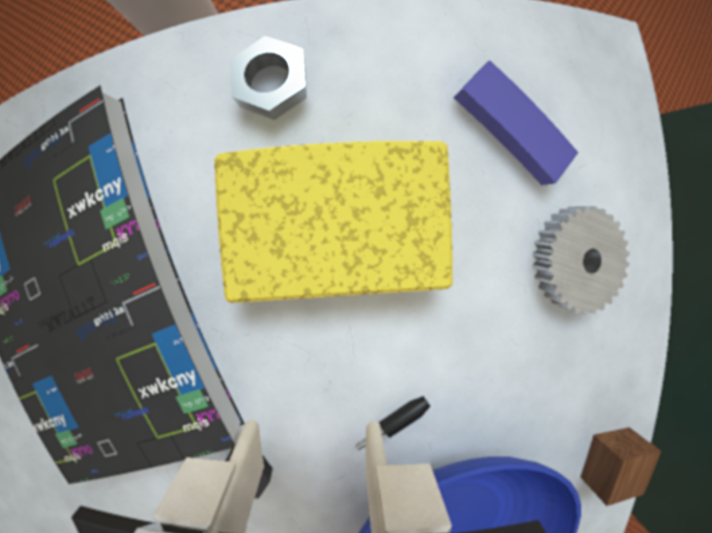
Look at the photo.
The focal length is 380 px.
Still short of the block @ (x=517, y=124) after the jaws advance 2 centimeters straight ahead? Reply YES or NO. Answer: YES.
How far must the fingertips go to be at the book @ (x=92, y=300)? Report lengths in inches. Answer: 4.8 inches.
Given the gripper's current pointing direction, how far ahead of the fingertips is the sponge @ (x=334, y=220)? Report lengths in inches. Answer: 1.4 inches.
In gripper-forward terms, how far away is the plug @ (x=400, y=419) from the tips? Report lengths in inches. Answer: 2.1 inches.
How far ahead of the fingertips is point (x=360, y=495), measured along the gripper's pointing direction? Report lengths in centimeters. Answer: 6.4 centimeters.
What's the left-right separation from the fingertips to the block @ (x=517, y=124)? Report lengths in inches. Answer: Right 3.6 inches.
